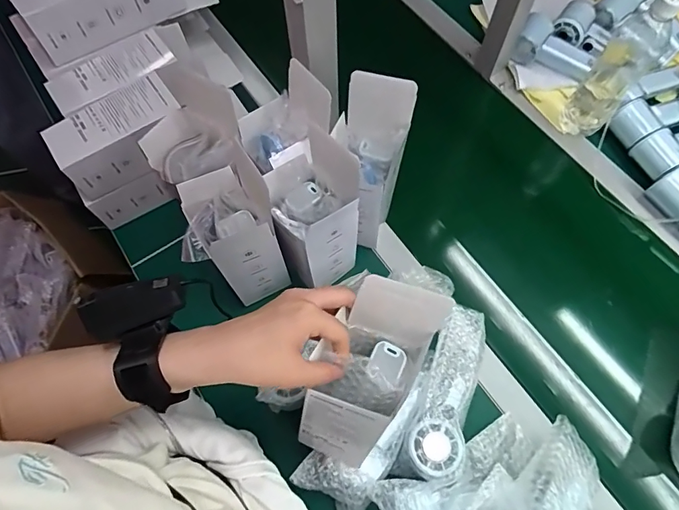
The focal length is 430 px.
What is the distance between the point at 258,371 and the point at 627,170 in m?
0.636

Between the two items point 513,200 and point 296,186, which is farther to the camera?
point 513,200

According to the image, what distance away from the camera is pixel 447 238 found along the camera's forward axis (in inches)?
43.38

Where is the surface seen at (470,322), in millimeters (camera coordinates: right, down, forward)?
(156, 80, 513)

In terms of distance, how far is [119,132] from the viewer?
1.740 ft

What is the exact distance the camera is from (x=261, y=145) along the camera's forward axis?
0.499 meters

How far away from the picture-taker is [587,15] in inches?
27.62

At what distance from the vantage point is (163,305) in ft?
1.030

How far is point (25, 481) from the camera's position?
0.209 m

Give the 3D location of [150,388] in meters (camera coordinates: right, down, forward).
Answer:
(-0.138, 0.097, 0.316)

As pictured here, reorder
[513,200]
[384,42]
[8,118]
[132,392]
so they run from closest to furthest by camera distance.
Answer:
1. [132,392]
2. [384,42]
3. [513,200]
4. [8,118]

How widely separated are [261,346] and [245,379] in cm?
2.8

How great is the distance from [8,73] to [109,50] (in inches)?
24.98

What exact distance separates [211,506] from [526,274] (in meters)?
0.870

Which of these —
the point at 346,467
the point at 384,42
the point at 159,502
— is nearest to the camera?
the point at 159,502

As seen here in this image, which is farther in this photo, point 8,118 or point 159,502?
point 8,118

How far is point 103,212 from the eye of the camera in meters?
0.605

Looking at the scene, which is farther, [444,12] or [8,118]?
[8,118]

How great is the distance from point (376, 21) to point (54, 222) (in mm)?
922

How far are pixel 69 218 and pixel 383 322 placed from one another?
1068 millimetres

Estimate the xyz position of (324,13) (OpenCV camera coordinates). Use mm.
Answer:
(-14, -231, 415)

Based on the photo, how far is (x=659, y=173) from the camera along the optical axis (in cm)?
61.3

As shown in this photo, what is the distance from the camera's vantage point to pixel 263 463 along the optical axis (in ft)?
1.351
